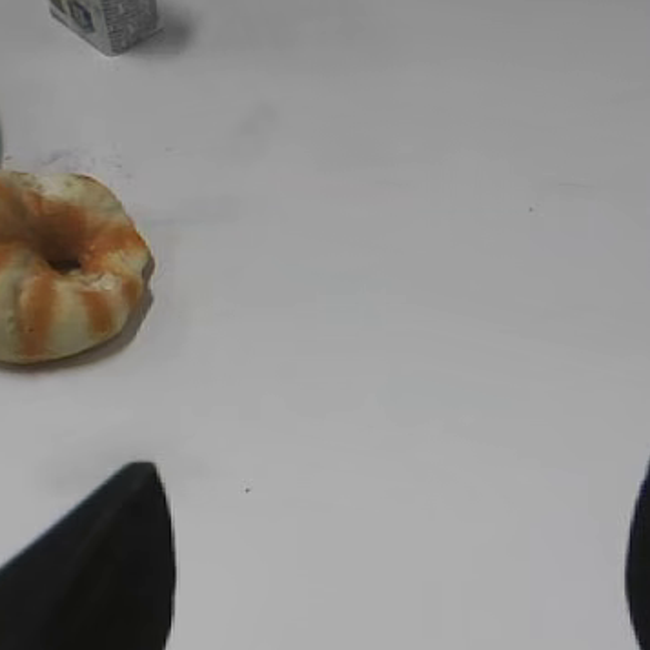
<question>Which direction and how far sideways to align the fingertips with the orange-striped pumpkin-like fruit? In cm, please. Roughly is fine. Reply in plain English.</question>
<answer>Just about 17 centimeters to the left.</answer>
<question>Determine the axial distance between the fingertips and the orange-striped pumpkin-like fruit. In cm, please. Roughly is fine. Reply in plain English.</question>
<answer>About 28 centimeters, forward only.</answer>
